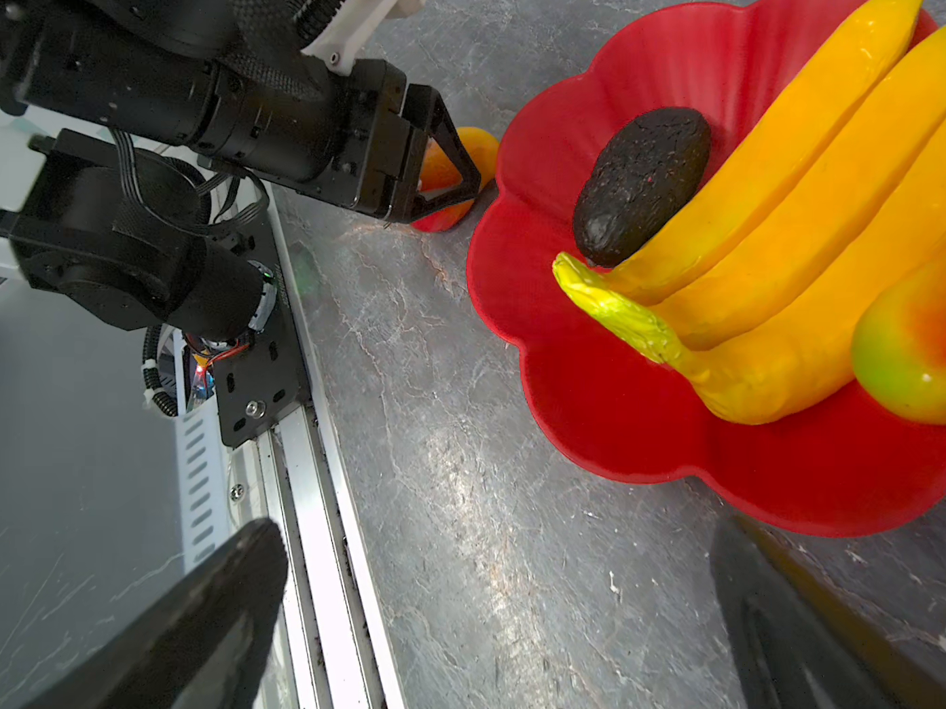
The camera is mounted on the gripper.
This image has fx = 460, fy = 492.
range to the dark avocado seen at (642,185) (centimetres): 23.3
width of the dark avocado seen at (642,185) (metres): 0.048
